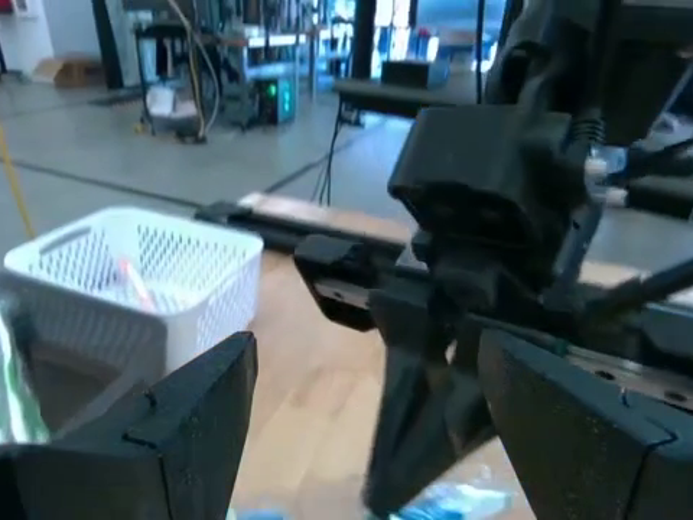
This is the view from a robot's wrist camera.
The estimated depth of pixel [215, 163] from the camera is 364 centimeters.
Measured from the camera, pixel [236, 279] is 41 centimeters away.
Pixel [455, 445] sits 17 centimeters from the camera.
